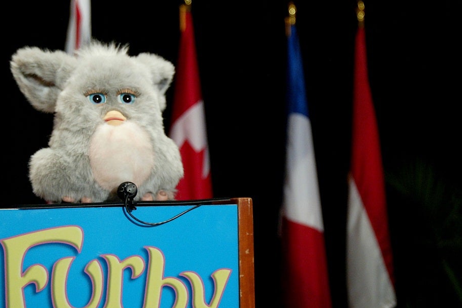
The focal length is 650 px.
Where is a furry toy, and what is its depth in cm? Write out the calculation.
Position in the image: (99, 123)
Endpoints: (55, 51), (147, 198)
Size in pixels = √((147 − 55)² + (198 − 51)²) = 173 px
Actual size ≈ 23.0 cm
Depth = focal length × actual size / size in pixels = 650 × 23.0 / 173 = 86.4 cm
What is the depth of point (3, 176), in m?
1.196
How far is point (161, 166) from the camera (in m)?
0.869
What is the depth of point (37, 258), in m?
0.721
